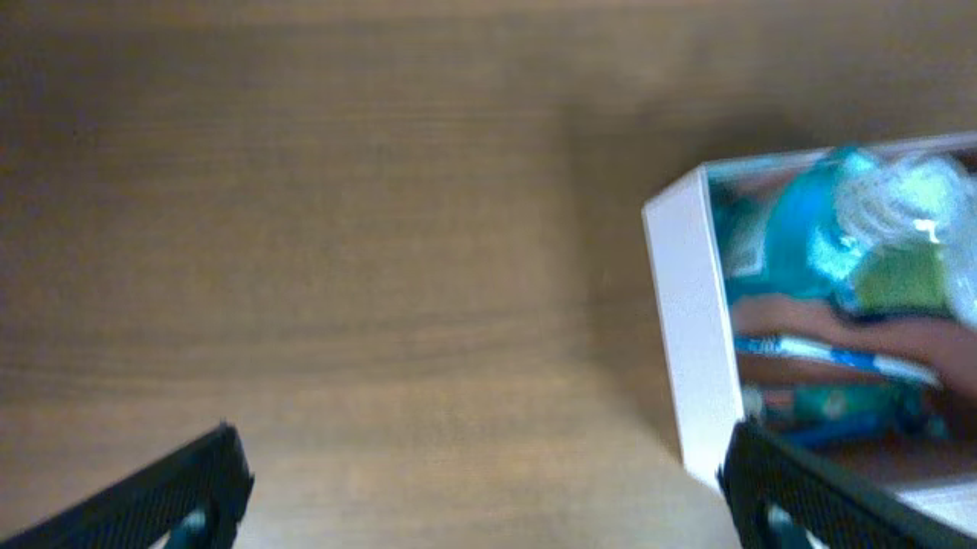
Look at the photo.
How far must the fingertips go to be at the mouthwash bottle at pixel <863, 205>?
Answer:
8.3 in
